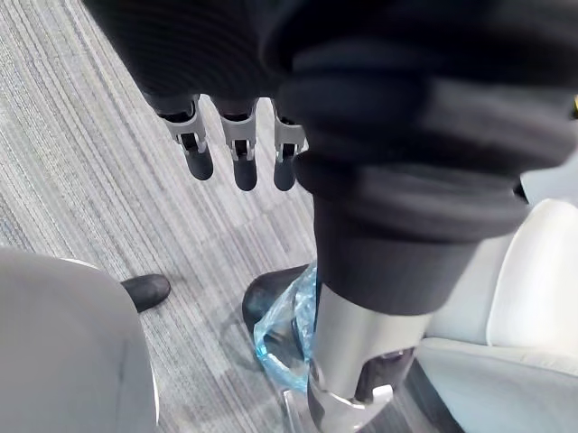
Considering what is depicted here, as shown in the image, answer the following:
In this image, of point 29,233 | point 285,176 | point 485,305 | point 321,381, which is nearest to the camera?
point 321,381

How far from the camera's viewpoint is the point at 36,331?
0.178 m

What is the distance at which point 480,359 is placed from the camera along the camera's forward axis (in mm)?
602

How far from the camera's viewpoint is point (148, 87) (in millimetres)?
81

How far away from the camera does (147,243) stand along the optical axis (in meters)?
0.583

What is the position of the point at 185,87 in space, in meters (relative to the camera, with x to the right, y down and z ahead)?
(-0.031, -0.039, 0.077)

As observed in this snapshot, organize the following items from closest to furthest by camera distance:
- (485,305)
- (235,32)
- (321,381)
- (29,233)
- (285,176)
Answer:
(235,32) → (321,381) → (285,176) → (29,233) → (485,305)

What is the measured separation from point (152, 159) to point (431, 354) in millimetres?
817

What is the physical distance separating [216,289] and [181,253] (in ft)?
0.380

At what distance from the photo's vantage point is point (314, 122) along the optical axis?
0.054 m

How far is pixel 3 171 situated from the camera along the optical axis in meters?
0.472

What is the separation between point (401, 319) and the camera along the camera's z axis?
0.225ft

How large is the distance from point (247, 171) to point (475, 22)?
0.151 meters

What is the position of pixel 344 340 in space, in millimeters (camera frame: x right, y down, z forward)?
(13, 32, 77)

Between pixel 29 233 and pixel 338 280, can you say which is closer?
pixel 338 280

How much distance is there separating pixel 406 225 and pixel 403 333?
34mm

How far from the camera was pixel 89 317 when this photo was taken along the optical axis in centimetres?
20.6

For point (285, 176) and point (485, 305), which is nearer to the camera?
point (285, 176)

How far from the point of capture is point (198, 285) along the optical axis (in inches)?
24.70

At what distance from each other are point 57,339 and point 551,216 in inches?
47.80

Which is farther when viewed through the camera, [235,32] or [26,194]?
[26,194]

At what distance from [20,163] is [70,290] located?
0.457m

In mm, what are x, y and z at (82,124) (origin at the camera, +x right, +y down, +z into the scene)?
(-427, -202, 546)
